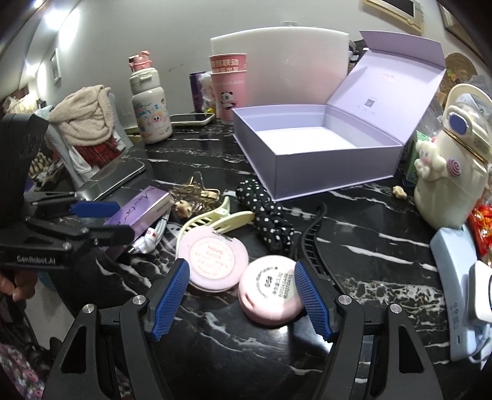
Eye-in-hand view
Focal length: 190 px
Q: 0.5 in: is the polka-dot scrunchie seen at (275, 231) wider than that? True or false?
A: true
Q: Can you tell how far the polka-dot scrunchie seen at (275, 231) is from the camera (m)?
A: 0.154
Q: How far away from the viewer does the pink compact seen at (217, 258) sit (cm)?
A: 13.5
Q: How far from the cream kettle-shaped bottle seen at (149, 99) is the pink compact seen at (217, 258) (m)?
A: 0.373
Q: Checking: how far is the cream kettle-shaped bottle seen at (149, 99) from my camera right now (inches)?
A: 12.5
